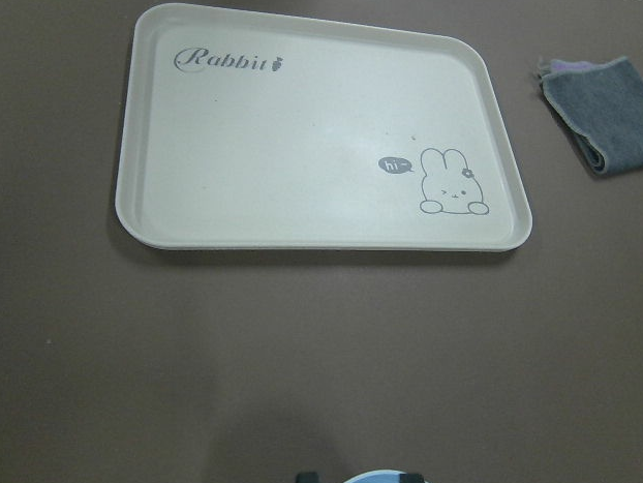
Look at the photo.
Which of the spot at column 568, row 244 and the spot at column 171, row 426 is at the greater distance from the camera?
=> The spot at column 568, row 244
Distance from the spot at column 568, row 244 to the spot at column 233, row 375?
=> 28.5 centimetres
What depth would a depth sensor at the camera report for the spot at column 344, row 417?
=> 29.3 centimetres
